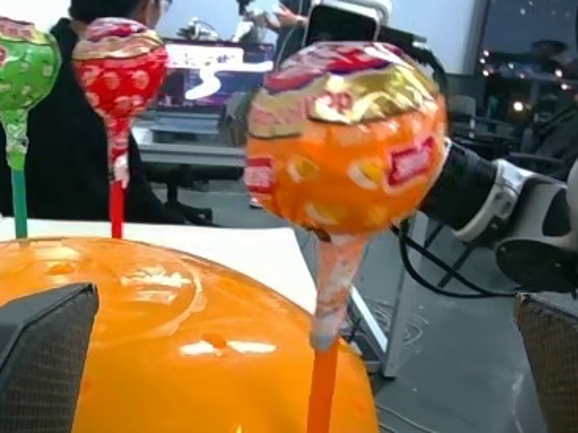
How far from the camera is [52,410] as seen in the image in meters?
0.080

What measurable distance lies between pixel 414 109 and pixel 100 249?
0.106 metres

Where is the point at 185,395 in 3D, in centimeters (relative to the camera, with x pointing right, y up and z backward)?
(-2.1, -3.6, -12.1)

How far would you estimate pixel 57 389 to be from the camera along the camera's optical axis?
8.1 centimetres

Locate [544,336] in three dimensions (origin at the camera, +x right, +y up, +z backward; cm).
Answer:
(3.9, -1.9, -9.6)

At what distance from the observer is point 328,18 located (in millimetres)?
369

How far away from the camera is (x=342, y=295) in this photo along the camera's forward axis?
12.4 centimetres

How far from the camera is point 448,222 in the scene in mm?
456

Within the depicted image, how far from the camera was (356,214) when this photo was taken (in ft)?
0.367

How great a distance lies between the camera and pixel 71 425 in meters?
0.099

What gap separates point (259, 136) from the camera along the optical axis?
116 mm

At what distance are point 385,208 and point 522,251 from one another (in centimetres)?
35.0

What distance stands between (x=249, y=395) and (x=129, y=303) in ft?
0.131

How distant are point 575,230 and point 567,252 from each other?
0.051 ft

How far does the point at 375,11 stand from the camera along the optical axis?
0.363 metres

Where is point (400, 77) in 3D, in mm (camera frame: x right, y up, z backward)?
(20, 25, -116)

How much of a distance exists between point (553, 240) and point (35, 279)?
0.359m
